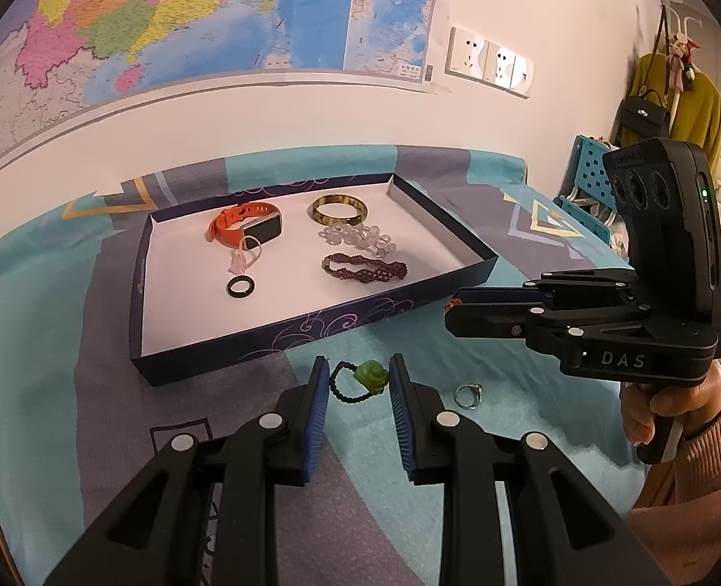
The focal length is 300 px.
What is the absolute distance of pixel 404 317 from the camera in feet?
0.745

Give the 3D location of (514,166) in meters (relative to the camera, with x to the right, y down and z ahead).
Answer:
(0.347, -0.283, 0.556)

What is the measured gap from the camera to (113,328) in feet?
0.568

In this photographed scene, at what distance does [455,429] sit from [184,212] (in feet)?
1.008

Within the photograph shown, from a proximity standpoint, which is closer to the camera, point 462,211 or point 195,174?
point 195,174

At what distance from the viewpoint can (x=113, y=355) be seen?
6.22 inches

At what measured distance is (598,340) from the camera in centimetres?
8.7

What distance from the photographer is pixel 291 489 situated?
0.128 m

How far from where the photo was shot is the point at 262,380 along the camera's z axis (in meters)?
0.174

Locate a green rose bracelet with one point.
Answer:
(370,376)

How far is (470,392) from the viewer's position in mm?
185

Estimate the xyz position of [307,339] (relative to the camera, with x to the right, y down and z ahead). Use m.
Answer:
(-0.035, 0.031, 0.194)

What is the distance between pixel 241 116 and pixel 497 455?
0.402 m

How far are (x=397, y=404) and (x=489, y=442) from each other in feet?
0.120

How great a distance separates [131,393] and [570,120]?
1016mm

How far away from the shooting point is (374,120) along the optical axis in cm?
38.8

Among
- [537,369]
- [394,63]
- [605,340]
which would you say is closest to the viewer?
[605,340]

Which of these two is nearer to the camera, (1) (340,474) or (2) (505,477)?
(2) (505,477)
